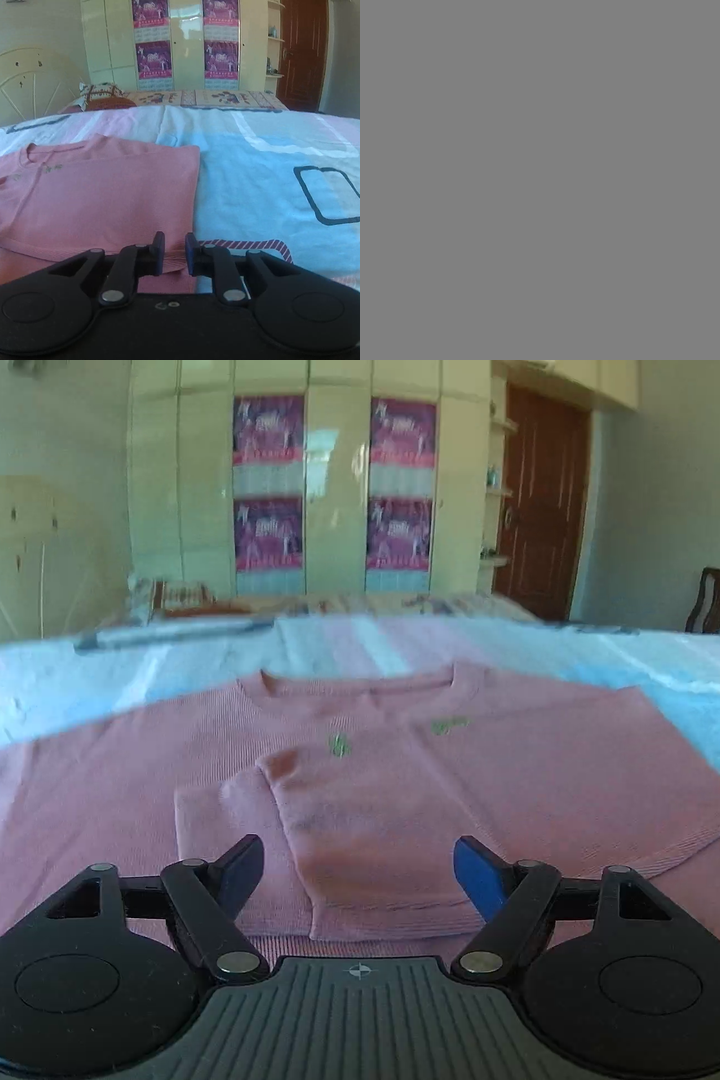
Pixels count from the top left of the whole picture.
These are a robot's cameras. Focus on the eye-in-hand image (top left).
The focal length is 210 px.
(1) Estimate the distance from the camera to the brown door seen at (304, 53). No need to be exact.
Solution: approximately 2161 millimetres
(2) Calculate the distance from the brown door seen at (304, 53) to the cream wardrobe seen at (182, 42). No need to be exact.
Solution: approximately 1815 millimetres
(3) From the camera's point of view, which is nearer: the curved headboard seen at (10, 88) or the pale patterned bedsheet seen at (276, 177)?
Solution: the pale patterned bedsheet
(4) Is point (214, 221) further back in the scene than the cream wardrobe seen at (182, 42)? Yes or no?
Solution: no
